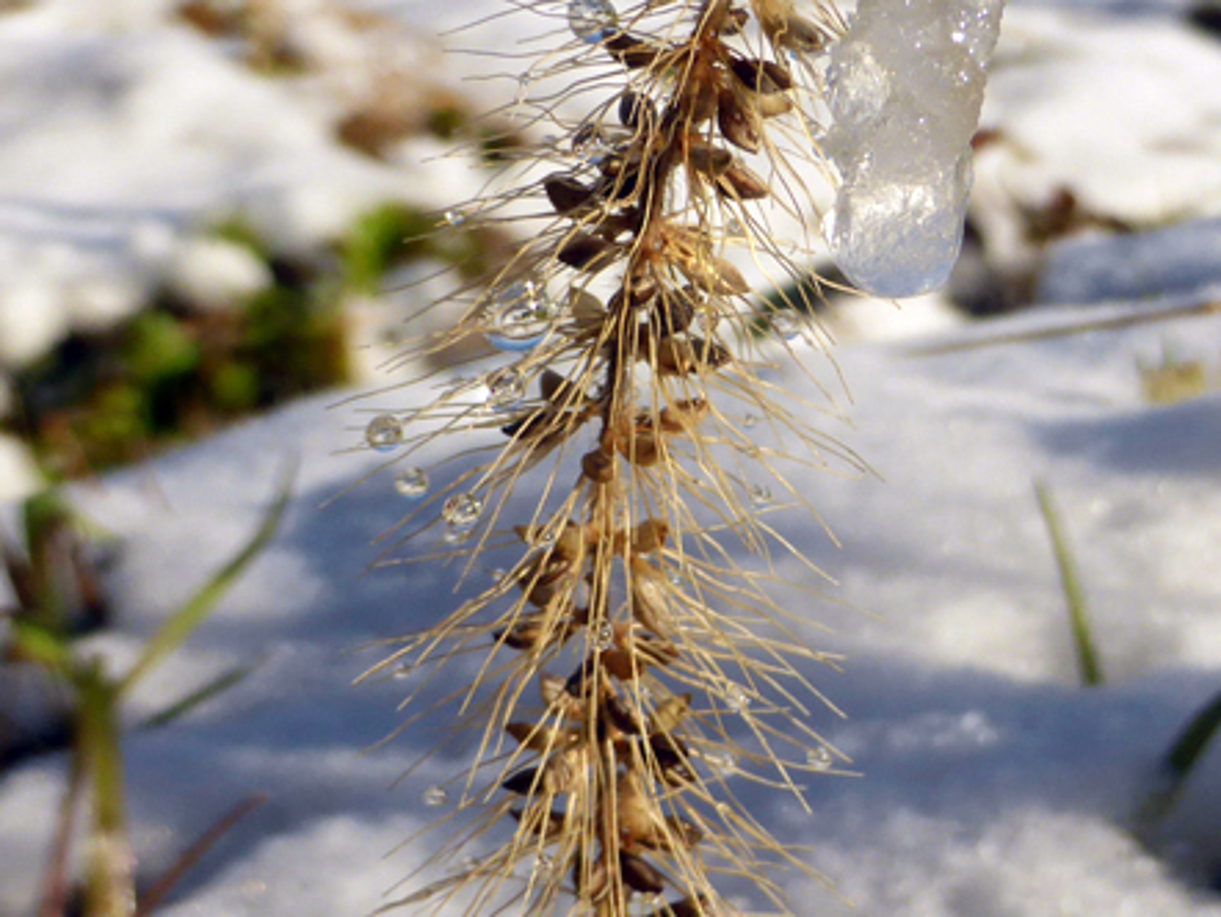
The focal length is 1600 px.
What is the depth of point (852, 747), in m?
0.124
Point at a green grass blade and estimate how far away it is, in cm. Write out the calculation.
Position in the image: (211, 589)
Endpoints: (125, 689), (294, 468)
Span in pixels = sqrt((294 - 125)^2 + (689 - 468)^2) = 278 px
Physical span: about 2.4 cm
Depth = focal length * physical span / span in pixels = 1600 * 2.4 / 278 = 13.8 cm
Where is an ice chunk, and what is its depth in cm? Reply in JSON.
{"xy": [907, 125], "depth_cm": 8.6}
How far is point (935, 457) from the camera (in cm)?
15.4
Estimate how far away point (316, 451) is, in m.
0.180
